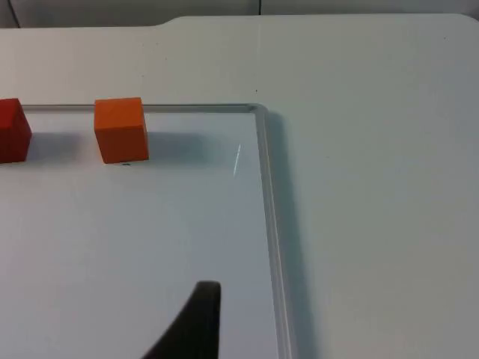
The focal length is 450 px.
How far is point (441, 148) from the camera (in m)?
0.540
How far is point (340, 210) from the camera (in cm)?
47.4
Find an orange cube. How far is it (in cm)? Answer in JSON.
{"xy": [120, 129], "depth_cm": 46.8}
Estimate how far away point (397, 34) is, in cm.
70.8
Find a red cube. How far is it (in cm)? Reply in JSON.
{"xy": [16, 132], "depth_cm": 48.3}
